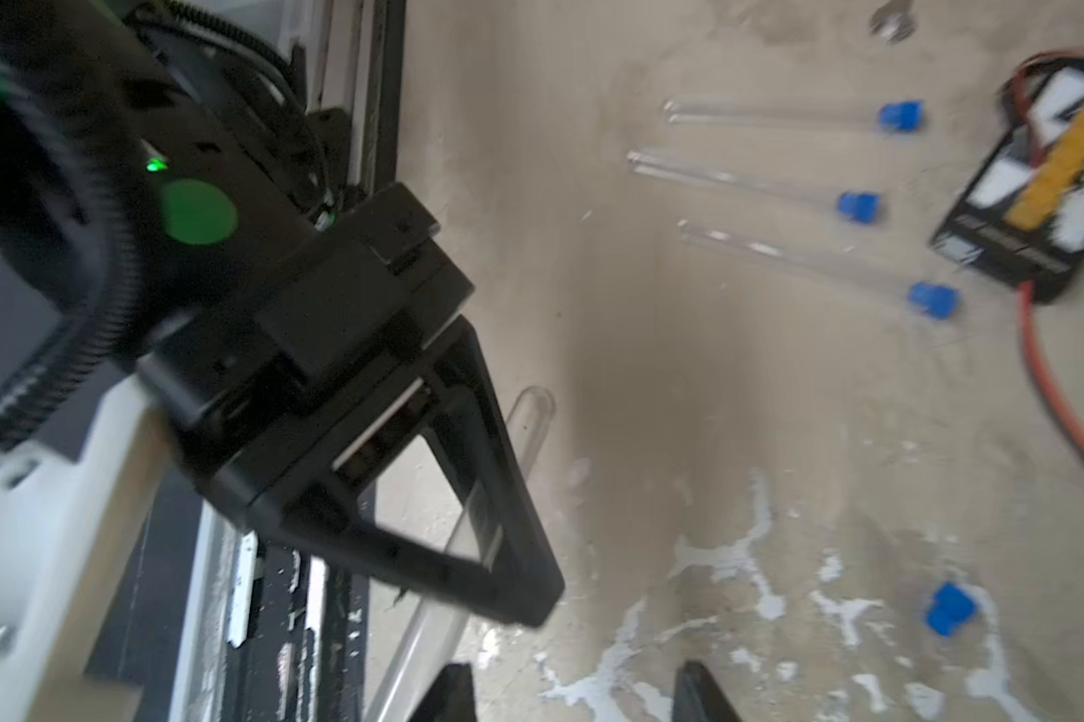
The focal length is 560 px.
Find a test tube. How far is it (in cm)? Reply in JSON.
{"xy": [932, 299], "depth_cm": 30.4}
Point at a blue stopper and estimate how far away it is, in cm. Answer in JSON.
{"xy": [954, 607], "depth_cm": 25.5}
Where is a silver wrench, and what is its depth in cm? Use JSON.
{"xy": [893, 24], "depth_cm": 38.1}
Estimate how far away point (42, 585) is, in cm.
10.0
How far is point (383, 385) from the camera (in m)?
0.13
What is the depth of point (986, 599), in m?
0.26
